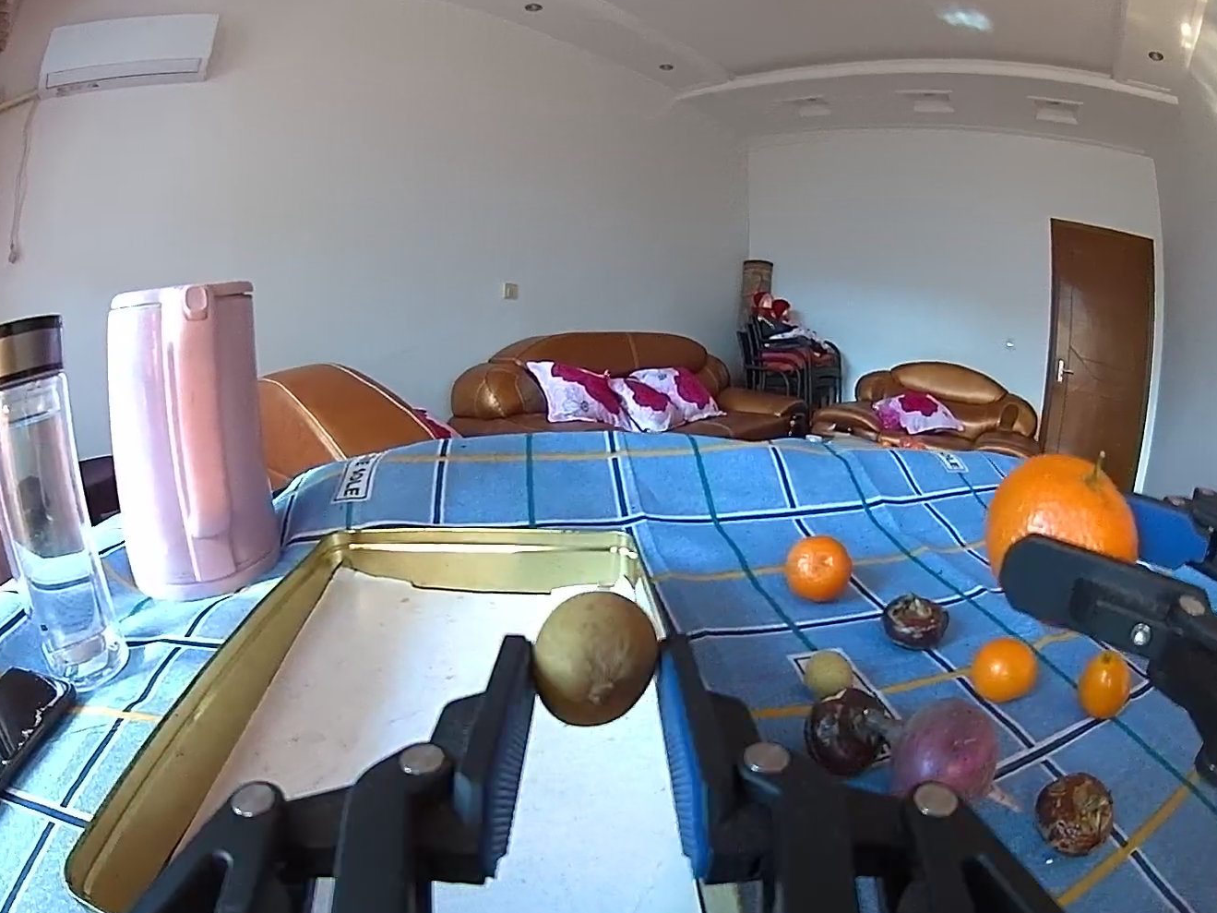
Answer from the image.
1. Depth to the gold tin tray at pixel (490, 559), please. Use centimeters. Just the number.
35.0
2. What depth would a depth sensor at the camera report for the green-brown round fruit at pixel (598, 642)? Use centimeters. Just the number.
10.8
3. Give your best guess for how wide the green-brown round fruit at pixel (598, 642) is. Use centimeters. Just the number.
2.4
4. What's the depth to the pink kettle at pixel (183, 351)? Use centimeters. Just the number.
25.5
